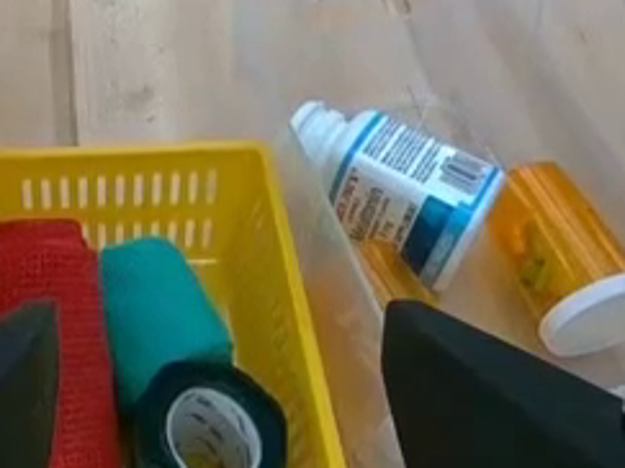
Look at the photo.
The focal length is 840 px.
| foreground pick, the pink-red cylinder near x=81, y=410 vs the white labelled bottle near x=402, y=191 | pink-red cylinder |
| closest between the point at x=63, y=3 and the yellow bin near x=235, y=191 | yellow bin near x=235, y=191 |
| the dark green roll near x=194, y=407 range from camera (cm) | 26.6 |
| the point at x=122, y=459 distance from lens (cm) | 27.2 |
| the point at x=104, y=63 depth value (cm) | 42.5 |
